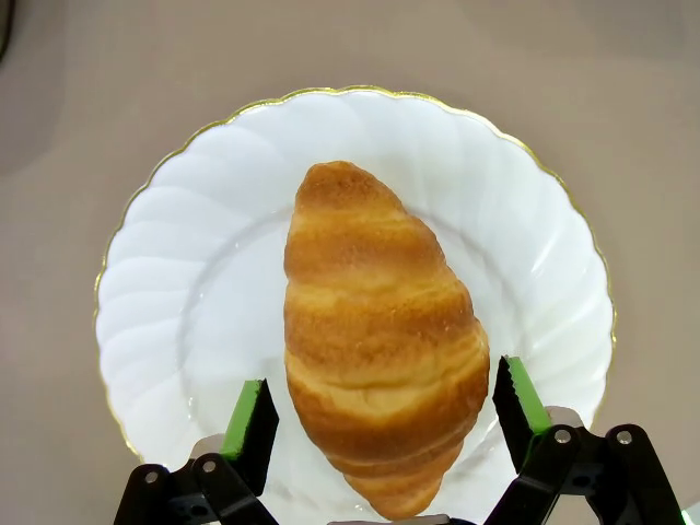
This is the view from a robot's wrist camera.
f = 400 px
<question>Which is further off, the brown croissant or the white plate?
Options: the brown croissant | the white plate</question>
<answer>the white plate</answer>
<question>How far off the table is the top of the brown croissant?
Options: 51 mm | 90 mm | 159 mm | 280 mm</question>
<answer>51 mm</answer>
